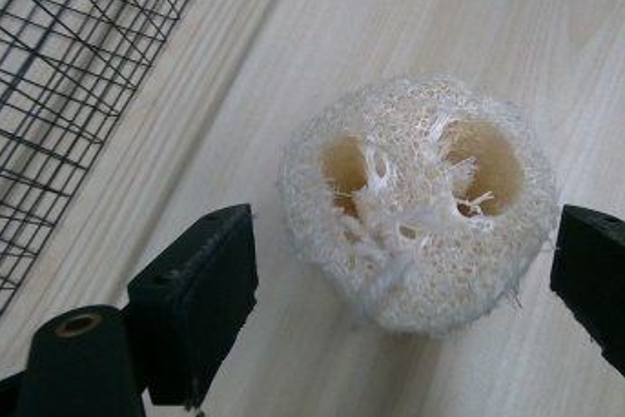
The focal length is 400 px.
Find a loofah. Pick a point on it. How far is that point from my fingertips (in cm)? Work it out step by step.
Where the fingertips would meet: at (403, 228), depth ≈ 11.4 cm
Loofah: at (420, 195), depth ≈ 8.6 cm
Ahead = object depth - fingertip depth = 8.6 - 11.4 = -2.8 cm
Right of the fingertips ≈ 0.1 cm
Down from the fingertips ≈ -0.9 cm
Total distance = √(ahead² + right² + down²) = √((-2.8)² + 0.1² + (-0.9)²) = 2.9 cm
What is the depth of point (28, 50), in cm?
17.8
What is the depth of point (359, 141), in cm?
9.1
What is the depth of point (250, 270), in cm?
9.5
